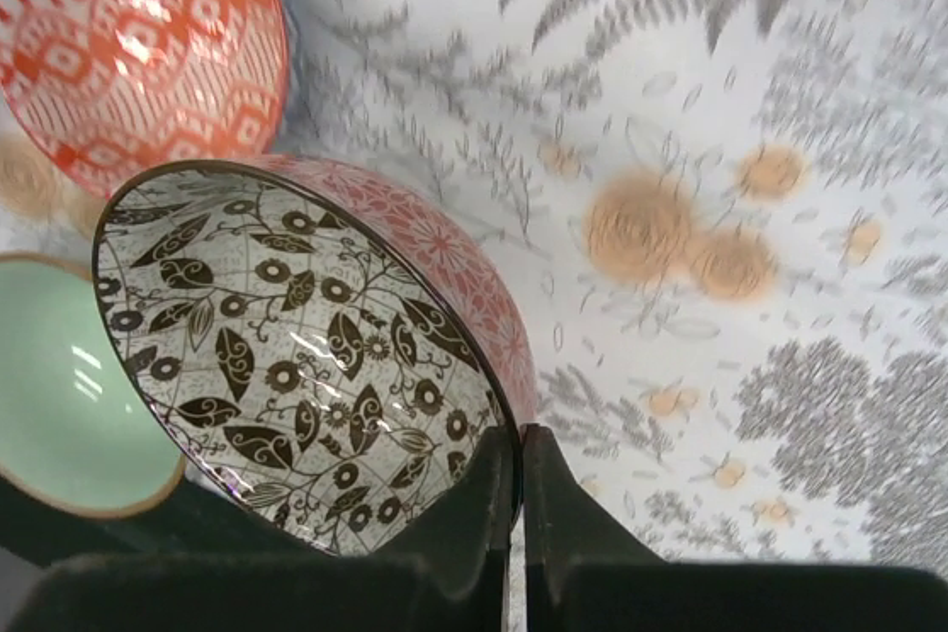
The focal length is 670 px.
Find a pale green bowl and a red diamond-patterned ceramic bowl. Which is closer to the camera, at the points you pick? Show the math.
Pale green bowl: at (72, 437), depth ≈ 31.8 cm
Red diamond-patterned ceramic bowl: at (140, 51), depth ≈ 26.9 cm
Compare the depths: 26.9 < 31.8
Closer: red diamond-patterned ceramic bowl
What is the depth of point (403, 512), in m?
0.19
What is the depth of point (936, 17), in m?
0.23
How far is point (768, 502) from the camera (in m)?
0.31
